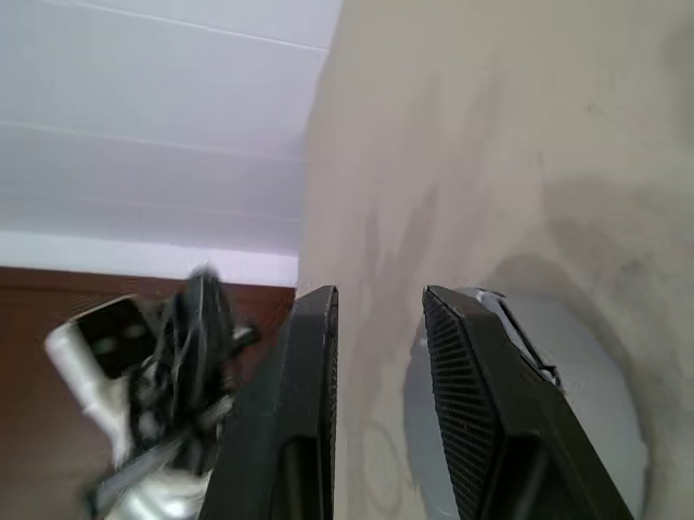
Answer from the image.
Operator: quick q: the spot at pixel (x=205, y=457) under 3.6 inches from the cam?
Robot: no
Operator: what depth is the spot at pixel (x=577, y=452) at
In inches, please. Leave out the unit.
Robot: 2.3
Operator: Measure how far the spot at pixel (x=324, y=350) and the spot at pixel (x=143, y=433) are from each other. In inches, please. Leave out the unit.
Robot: 6.5
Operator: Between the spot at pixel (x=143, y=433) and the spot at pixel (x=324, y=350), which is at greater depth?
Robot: spot at pixel (x=143, y=433)
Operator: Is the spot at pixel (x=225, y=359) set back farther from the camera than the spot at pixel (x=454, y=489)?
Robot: yes
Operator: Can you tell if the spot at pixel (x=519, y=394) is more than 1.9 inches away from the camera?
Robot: yes
